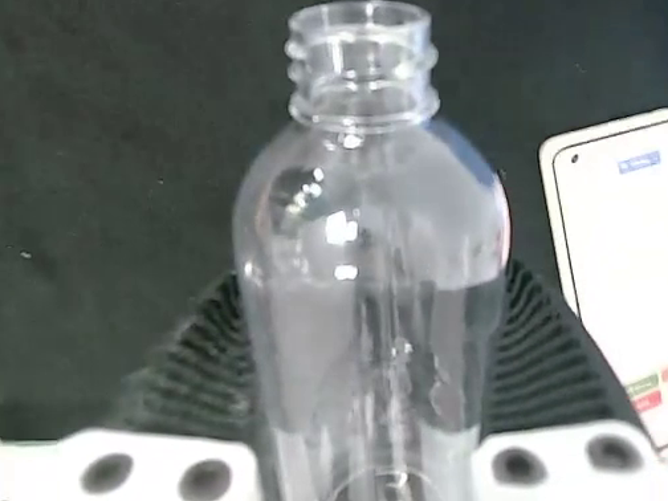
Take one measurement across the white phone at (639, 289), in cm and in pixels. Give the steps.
True size ≈ 15.5 cm
Endpoints: (609, 122), (667, 445)
Size in the image = √((667 − 609)² + (445 − 122)²) = 328 px
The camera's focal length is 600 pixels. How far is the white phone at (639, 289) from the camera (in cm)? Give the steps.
Distance from the camera = focal length × true size / size in the image = 600 × 15.5 / 328 = 28.4 cm
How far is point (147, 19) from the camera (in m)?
0.21
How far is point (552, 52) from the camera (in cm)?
25.6
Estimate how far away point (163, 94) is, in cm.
21.3
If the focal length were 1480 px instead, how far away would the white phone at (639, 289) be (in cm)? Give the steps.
Distance from the camera = focal length × true size / size in the image = 1480 × 15.5 / 328 = 69.9 cm
